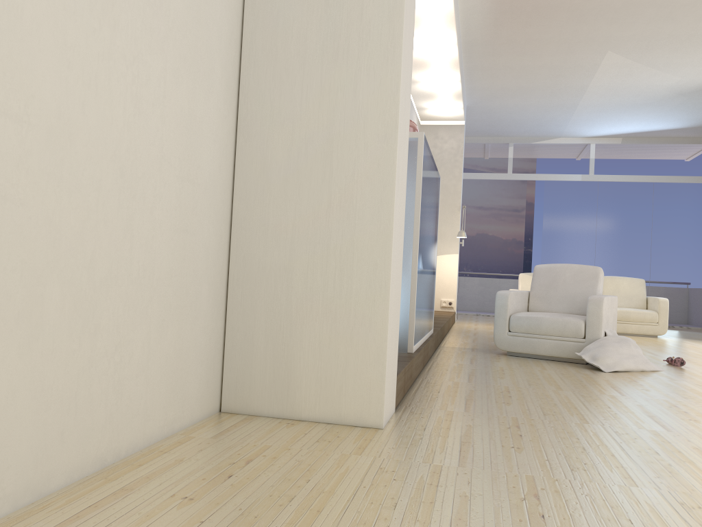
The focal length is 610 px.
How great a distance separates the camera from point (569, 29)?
6.94 meters

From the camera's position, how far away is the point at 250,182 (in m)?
2.66

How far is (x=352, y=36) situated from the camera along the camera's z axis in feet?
8.48

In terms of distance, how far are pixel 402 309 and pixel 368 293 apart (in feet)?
4.40

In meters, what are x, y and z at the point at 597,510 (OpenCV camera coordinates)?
(0.69, 0.69, 1.70)

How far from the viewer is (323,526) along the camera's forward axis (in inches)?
58.8

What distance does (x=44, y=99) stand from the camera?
59.9 inches

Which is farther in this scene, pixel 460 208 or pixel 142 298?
pixel 460 208

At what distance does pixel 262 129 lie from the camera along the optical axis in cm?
265

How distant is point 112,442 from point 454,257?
27.1 ft

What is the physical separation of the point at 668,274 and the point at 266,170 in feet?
35.8

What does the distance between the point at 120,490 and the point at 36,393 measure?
355mm

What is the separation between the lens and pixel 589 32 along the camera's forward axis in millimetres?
7007

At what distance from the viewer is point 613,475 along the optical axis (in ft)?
6.66

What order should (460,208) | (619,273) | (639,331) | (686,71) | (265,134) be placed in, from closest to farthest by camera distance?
(265,134) → (686,71) → (639,331) → (460,208) → (619,273)

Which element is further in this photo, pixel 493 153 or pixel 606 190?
pixel 493 153

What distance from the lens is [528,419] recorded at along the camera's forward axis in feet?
9.27

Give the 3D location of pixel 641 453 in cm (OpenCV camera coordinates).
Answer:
(112, 73, 234)

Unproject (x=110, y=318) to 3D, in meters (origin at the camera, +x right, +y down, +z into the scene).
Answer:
(-0.73, 0.17, 1.83)

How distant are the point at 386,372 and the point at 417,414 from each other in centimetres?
41

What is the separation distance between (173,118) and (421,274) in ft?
7.75

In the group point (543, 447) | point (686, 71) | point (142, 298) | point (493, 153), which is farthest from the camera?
point (493, 153)

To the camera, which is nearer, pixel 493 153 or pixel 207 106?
pixel 207 106
